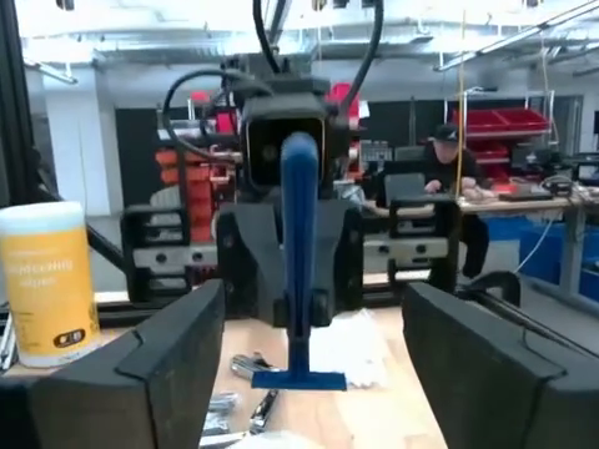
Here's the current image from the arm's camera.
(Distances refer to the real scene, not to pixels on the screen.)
Prompt: Please compute the straight-line distance between the point at (x=549, y=161) and the point at (x=23, y=291).
Response: 150.2 inches

Prompt: What's the distance to the point at (x=421, y=31) from the camera position?
Response: 189.7 inches

Prompt: So how far away from us is the point at (x=549, y=161) in this picture?
Response: 134.2 inches

Prompt: What's the as-the-crow-flies distance from the point at (x=166, y=328) to the point at (x=421, y=31)?
Response: 214.9 inches

Prompt: What's the z-distance of the point at (x=437, y=374) from the camera?
Response: 3.5 inches

